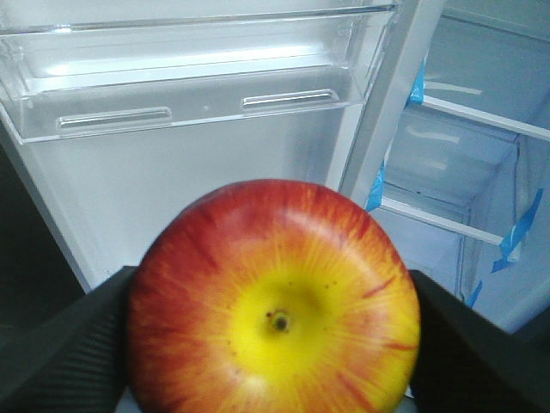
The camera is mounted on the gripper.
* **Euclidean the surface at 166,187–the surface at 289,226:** 400 millimeters
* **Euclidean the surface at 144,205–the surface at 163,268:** 411 millimeters
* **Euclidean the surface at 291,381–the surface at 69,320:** 46 millimeters
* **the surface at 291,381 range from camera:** 88 millimeters
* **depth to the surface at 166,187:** 477 millimeters
